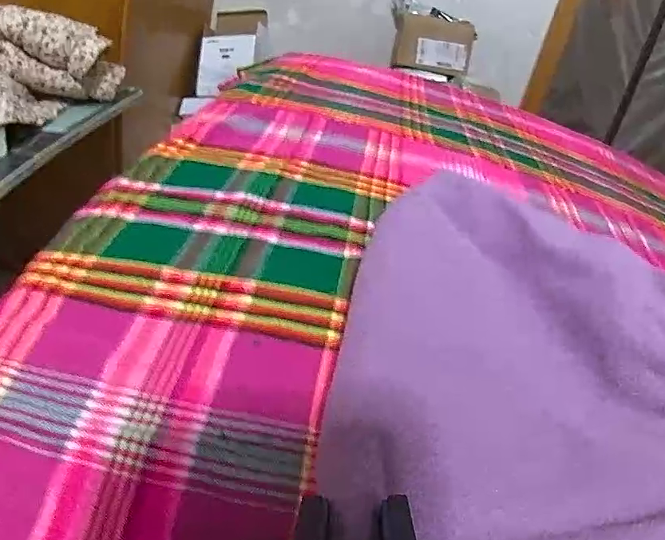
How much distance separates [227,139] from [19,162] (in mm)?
413

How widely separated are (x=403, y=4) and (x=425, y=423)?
1.405m

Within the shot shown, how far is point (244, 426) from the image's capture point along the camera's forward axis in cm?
15.7

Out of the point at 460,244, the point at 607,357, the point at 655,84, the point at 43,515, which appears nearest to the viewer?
the point at 43,515

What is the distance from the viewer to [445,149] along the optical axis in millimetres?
421

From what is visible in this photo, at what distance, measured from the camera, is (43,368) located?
6.27 inches

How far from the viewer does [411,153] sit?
39.2cm

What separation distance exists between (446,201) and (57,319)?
0.596ft

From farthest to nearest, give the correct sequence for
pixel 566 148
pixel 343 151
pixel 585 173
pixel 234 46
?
pixel 234 46 → pixel 566 148 → pixel 585 173 → pixel 343 151

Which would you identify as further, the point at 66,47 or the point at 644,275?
the point at 66,47

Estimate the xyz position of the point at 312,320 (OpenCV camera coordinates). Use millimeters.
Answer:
(-8, 21, 206)

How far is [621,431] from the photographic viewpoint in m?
0.156

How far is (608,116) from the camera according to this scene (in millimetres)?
1622

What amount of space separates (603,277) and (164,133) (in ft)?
4.098

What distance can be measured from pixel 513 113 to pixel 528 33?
0.866 meters

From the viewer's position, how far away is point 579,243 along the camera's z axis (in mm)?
224

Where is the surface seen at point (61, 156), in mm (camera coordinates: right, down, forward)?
(-611, -289, 985)

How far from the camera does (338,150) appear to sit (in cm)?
36.4

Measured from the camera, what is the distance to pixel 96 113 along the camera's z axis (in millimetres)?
720

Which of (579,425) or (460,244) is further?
(460,244)

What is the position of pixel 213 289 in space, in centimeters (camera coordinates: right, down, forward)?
(-5.2, 0.7, 21.1)

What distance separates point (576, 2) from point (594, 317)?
1.433 m
